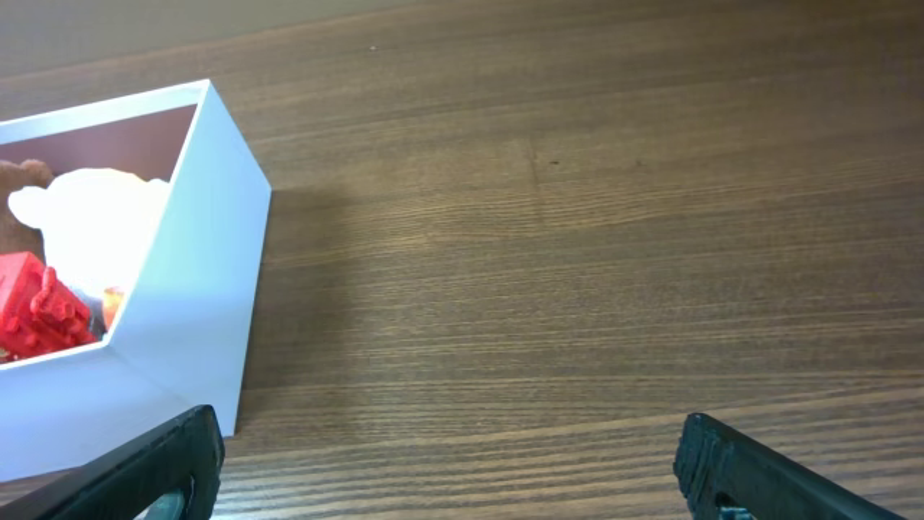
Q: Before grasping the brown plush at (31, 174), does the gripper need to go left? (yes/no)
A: Yes
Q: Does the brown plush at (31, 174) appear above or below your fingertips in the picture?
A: The brown plush at (31, 174) appears above the fingertips in the picture.
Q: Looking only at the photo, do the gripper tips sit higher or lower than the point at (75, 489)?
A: In the photo, the gripper tips appear higher than the point at (75, 489).
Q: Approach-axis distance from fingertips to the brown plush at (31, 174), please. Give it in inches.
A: Roughly 8.1 in ahead of the tips.
